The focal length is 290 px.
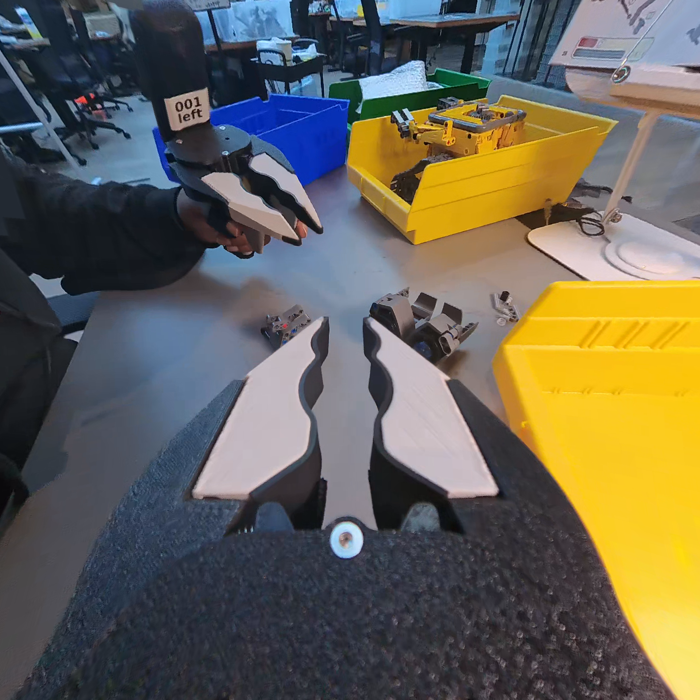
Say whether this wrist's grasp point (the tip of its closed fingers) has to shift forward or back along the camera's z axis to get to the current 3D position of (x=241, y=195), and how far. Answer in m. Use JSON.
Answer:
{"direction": "forward", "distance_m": 0.089}

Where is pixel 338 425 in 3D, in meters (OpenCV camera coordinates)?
(-0.009, 0.061, 0.238)

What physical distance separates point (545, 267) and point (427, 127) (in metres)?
0.24

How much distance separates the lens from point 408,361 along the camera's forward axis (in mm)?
103

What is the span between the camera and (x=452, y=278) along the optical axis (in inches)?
13.89

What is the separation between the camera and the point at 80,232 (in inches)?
13.56

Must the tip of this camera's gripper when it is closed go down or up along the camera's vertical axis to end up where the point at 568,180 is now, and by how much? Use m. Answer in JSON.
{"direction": "up", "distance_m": 0.227}

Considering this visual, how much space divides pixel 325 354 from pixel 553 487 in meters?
0.10

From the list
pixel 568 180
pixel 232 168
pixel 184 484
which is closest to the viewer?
pixel 184 484

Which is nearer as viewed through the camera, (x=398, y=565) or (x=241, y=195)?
(x=398, y=565)

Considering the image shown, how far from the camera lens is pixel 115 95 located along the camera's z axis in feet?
14.85

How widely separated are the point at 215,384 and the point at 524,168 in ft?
1.45

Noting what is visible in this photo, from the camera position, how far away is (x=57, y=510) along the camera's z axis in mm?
207

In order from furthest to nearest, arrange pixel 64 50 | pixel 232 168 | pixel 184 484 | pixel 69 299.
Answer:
pixel 64 50, pixel 69 299, pixel 232 168, pixel 184 484

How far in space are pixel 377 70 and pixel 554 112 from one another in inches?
130.39

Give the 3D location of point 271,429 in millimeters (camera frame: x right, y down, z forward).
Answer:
(-21, 21, 77)

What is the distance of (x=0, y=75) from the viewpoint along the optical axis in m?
2.22

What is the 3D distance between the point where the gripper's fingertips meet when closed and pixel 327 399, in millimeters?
119

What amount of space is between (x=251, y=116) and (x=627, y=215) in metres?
0.69

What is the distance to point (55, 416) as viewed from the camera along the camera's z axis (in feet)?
0.84

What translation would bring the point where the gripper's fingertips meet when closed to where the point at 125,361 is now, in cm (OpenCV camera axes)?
(-22.6, 2.6, 14.3)

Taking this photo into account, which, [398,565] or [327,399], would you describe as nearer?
[398,565]

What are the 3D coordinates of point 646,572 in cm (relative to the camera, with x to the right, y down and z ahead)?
(16.8, 12.7, 16.7)

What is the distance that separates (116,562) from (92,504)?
22.4 centimetres

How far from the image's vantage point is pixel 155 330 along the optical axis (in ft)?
1.06

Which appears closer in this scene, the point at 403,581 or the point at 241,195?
the point at 403,581

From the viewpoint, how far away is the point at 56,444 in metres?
0.24
